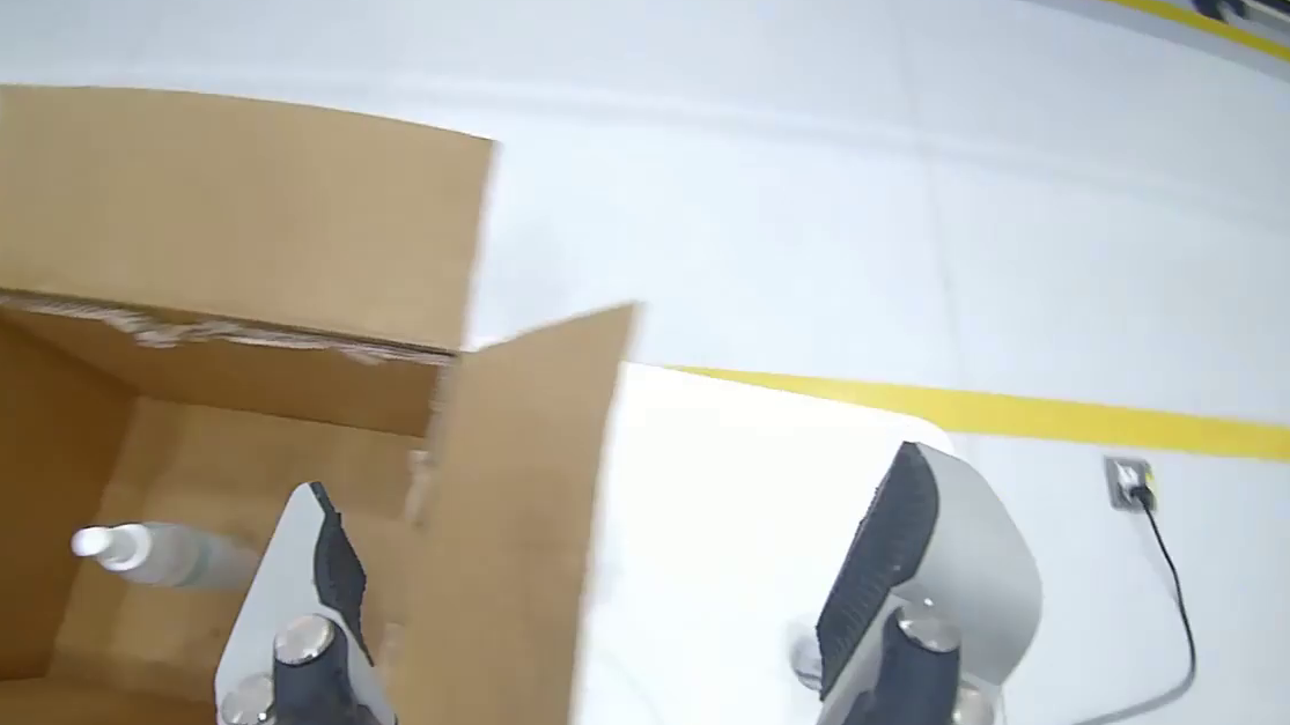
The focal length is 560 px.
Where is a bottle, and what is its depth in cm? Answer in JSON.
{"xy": [153, 557], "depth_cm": 29.5}
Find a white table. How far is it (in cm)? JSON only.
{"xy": [715, 533], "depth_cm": 43.7}
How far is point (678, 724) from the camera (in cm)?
39.4
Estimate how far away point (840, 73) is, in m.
1.421
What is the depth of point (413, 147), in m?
0.296
